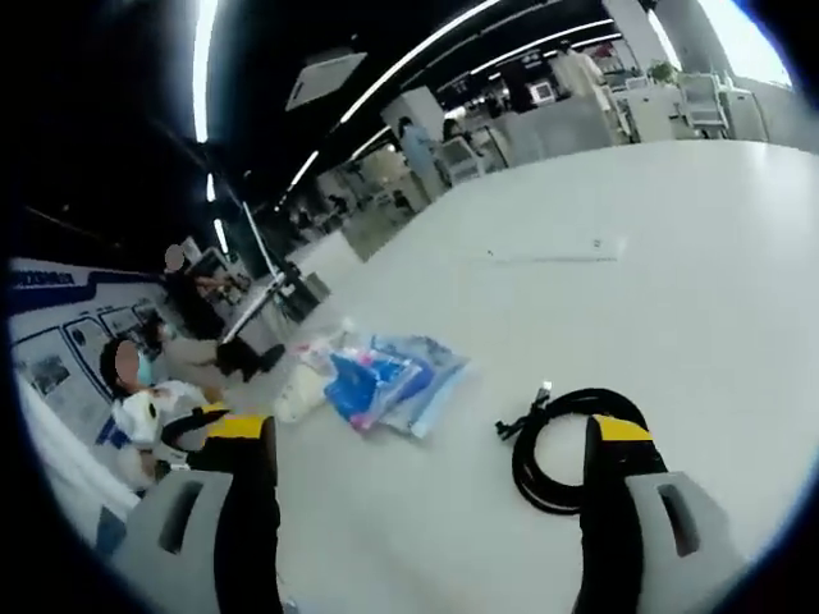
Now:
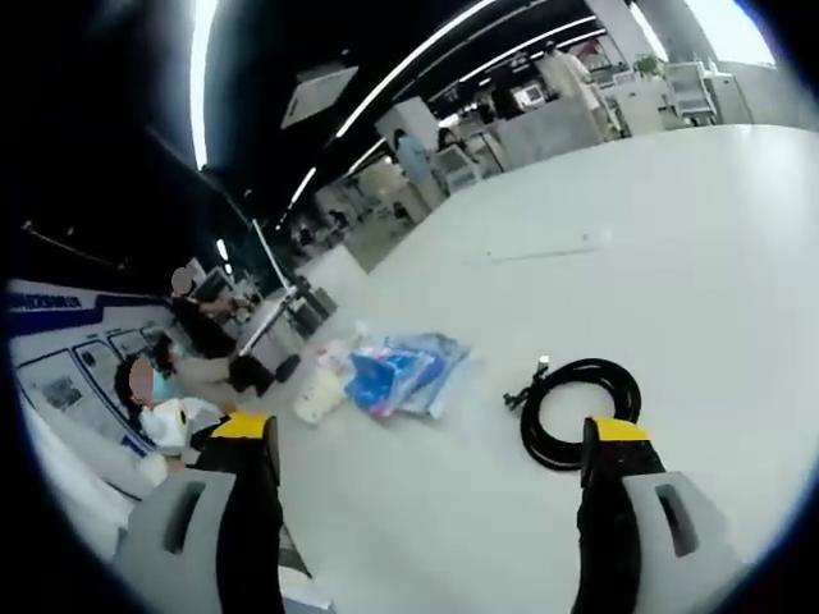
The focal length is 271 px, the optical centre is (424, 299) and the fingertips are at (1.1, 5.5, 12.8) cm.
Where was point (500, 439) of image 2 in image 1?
[491, 468]
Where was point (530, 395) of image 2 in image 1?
[526, 425]
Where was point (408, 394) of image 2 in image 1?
[390, 407]
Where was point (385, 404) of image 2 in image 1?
[366, 416]
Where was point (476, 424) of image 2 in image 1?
[464, 449]
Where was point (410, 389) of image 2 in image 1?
[392, 401]
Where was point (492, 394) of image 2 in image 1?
[484, 417]
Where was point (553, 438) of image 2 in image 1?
[549, 478]
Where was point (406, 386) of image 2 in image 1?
[388, 398]
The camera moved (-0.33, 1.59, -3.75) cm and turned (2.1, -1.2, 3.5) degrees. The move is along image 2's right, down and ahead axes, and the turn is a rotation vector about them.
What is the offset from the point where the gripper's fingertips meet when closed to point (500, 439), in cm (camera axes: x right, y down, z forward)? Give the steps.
Match in image 1: (491, 468)
Lens distortion: too large to triangulate
Estimated depth ~ 22.3 cm
Right of the camera ~ 7.2 cm
Down from the camera ~ 13.2 cm
Offset = (right, down, depth) - fingertips = (7.2, 13.2, 22.3) - (1.1, 5.5, 12.8) = (6.1, 7.7, 9.5) cm
Between the fingers? no
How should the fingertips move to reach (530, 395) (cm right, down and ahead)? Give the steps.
Match in image 1: (526, 425)
Lens distortion: too large to triangulate
Estimated depth ~ 22.7 cm
Right of the camera ~ 9.8 cm
Down from the camera ~ 9.0 cm
Offset = (right, down, depth) - fingertips = (9.8, 9.0, 22.7) - (1.1, 5.5, 12.8) = (8.7, 3.5, 9.9) cm
Between the fingers? no
